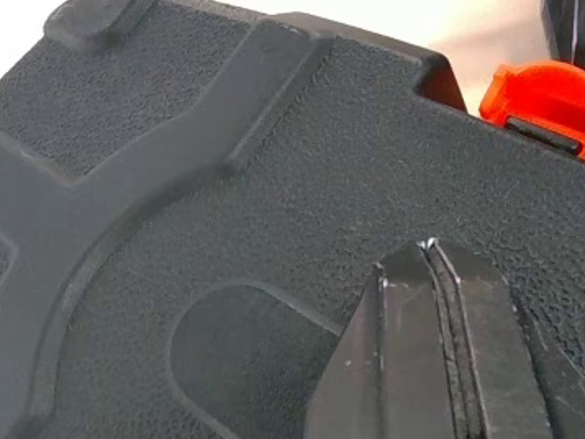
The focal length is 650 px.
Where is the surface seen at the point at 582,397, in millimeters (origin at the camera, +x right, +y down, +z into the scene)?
(31, 19, 65)

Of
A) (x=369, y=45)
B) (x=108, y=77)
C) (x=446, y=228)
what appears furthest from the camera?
(x=108, y=77)

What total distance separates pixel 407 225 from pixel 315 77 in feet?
0.129

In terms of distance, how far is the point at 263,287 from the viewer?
0.369 ft

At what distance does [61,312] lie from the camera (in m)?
0.123

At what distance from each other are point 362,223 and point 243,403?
3.6 centimetres

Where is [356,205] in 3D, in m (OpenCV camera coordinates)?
(0.012, -0.003, 0.115)

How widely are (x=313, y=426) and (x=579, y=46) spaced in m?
0.128

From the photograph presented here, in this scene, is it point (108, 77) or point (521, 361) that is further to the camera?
point (108, 77)

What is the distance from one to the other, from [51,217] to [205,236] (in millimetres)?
35

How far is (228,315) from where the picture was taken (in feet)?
0.365

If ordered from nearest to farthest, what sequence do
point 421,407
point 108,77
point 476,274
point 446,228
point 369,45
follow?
point 421,407 < point 476,274 < point 446,228 < point 369,45 < point 108,77

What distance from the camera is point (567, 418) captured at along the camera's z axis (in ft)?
0.199

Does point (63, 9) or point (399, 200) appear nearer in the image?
point (399, 200)

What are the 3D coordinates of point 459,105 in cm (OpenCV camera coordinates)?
(3.5, -2.4, 13.2)

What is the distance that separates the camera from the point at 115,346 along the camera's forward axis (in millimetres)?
115

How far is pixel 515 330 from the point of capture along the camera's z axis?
2.84 inches

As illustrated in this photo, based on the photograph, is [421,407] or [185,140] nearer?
[421,407]

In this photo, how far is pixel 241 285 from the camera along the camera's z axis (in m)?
0.114

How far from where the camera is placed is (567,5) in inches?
5.87

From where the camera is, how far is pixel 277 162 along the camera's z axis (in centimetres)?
12.5

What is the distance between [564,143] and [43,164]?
10.7cm

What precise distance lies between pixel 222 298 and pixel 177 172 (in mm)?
30
